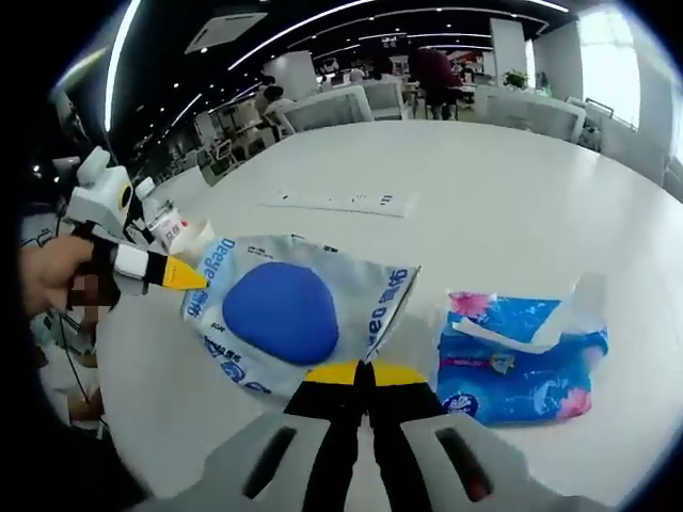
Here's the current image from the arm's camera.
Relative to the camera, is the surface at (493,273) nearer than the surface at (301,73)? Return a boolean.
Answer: True
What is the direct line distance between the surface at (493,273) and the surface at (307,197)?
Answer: 0.330 m.
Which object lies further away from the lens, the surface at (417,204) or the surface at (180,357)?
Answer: The surface at (417,204).
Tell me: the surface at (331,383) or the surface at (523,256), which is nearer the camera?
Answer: The surface at (331,383).
